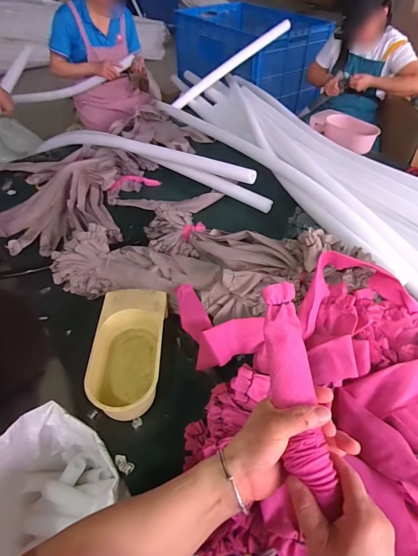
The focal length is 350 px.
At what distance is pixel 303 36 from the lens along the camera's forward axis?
76.36 inches

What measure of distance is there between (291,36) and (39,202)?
169.3cm

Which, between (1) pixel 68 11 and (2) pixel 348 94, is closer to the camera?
(1) pixel 68 11

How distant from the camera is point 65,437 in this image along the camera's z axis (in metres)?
0.724

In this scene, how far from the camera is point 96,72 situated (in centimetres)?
149.7

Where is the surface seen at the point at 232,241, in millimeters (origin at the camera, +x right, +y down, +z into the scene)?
(60, -95, 912)

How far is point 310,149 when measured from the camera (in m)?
1.197

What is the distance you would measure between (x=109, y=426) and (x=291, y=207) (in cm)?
79.3

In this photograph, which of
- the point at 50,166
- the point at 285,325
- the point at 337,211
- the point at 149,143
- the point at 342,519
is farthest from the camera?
the point at 149,143

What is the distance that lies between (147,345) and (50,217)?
0.506 metres

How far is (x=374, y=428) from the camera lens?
549 mm

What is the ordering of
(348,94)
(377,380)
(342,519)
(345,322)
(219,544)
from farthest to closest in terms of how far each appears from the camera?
1. (348,94)
2. (345,322)
3. (377,380)
4. (219,544)
5. (342,519)

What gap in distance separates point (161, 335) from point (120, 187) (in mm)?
619

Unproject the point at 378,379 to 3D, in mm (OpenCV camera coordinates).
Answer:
(299, 179, 619)

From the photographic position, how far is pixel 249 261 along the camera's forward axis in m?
0.854

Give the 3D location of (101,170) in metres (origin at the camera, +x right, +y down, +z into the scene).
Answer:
(-0.344, -0.344, 1.127)

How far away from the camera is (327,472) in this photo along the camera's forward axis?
13.22 inches

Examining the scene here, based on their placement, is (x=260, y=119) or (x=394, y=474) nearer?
(x=394, y=474)

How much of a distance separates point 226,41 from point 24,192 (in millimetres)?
1529

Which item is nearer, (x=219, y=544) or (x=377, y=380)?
(x=219, y=544)

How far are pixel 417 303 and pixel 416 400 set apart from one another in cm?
23.2

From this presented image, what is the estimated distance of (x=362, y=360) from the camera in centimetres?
64.1

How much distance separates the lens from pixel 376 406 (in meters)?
0.587
